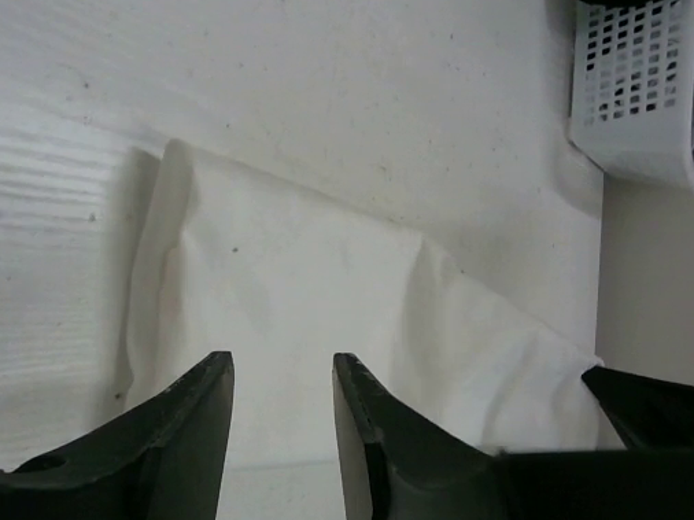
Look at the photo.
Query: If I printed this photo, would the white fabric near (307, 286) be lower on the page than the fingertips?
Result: no
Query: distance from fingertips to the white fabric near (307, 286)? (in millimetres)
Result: 87 millimetres
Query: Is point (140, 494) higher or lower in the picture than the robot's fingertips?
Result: lower
